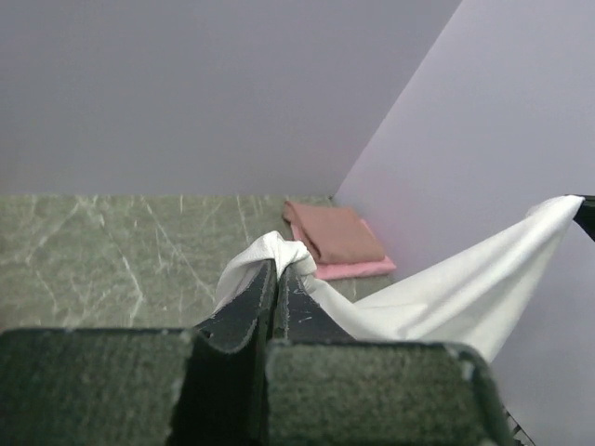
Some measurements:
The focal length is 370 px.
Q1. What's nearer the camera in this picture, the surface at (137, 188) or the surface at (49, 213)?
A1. surface at (49, 213)

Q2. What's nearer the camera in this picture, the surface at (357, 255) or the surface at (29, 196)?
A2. surface at (29, 196)

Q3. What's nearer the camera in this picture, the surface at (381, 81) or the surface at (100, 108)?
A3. surface at (100, 108)

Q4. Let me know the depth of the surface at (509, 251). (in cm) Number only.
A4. 37.5

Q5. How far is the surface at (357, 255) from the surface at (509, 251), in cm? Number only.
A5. 53.3

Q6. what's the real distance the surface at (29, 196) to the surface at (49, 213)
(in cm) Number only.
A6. 5.2

